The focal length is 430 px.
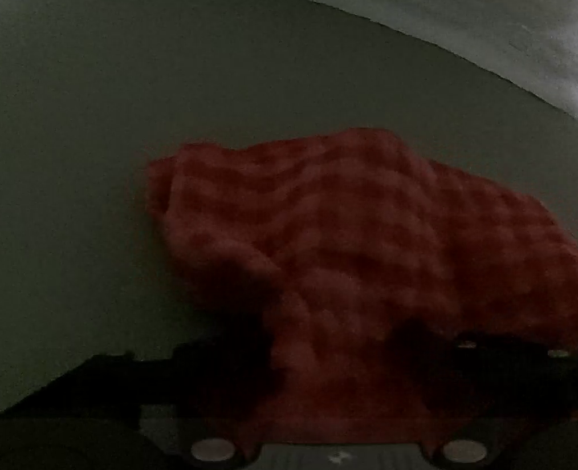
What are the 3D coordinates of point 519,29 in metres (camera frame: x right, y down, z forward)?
(0.260, -0.240, 0.402)

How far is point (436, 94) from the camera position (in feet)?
1.23

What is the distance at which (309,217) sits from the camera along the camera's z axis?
175 millimetres

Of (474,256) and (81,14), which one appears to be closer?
(474,256)

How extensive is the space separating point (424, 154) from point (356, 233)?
6.66 inches

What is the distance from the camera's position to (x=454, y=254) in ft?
0.60

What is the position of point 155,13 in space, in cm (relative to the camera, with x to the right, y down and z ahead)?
(-11.8, -18.4, 31.7)

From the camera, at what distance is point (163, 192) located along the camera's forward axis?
205mm

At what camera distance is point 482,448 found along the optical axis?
0.192 ft

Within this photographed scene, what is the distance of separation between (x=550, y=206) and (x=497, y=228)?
20.0 cm

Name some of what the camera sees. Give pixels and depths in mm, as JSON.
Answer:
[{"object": "red-and-pink checked cloth", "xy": [367, 233], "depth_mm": 171}]

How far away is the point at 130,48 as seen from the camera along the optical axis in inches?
11.10

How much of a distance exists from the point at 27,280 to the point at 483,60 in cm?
50.3

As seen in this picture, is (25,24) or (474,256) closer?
(474,256)

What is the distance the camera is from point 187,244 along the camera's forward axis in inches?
6.58

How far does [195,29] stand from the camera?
317mm

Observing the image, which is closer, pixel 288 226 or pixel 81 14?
pixel 288 226

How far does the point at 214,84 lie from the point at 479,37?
1.078 ft
